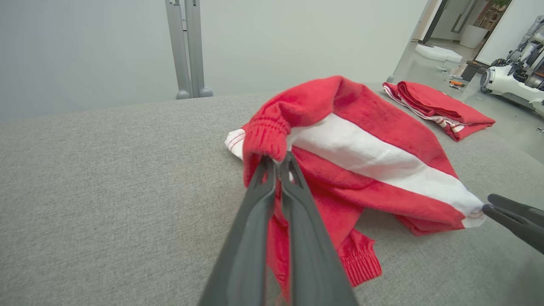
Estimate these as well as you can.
what is distance of the spot at pixel <118, 260> to the camera
=> 15.0cm
what is distance of the spot at pixel <454, 226> to the camera
=> 18.8cm
what is distance of the spot at pixel <439, 264> to the camera
=> 18.7cm
what is distance of the spot at pixel <154, 229> to the camera
=> 17.1cm
